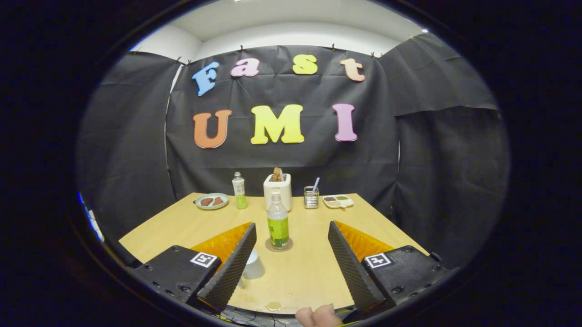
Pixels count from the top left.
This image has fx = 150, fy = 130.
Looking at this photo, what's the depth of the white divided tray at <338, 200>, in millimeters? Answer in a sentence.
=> Judging by eye, the white divided tray at <338, 200> is 752 mm from the camera.
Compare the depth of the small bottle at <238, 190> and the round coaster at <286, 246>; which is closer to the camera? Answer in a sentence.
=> The small bottle at <238, 190> and the round coaster at <286, 246> differ in depth, and the closer of them is the round coaster.
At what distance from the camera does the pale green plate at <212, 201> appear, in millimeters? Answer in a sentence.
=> The distance between the camera and the pale green plate at <212, 201> comes out to 690 mm.
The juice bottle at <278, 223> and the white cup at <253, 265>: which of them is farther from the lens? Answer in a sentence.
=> Between the juice bottle at <278, 223> and the white cup at <253, 265>, the greater distance from the camera belongs to the juice bottle.
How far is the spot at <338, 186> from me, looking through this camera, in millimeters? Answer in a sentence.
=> In camera coordinates, the spot at <338, 186> has a depth of 961 mm.
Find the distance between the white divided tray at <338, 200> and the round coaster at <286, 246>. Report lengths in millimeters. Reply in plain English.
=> Straight-line distance, the white divided tray at <338, 200> to the round coaster at <286, 246>: 439 mm.
